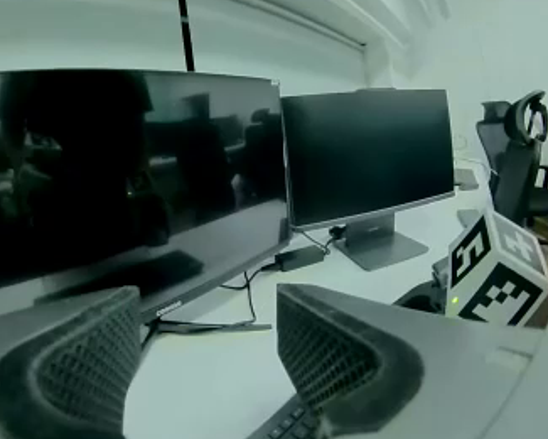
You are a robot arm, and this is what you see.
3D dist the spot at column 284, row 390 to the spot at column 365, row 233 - 52.6 cm
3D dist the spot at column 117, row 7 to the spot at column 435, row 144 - 107.1 cm
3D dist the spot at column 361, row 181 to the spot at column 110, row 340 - 64.7 cm
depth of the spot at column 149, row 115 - 29.2 cm
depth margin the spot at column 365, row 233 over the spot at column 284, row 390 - 41.5 cm
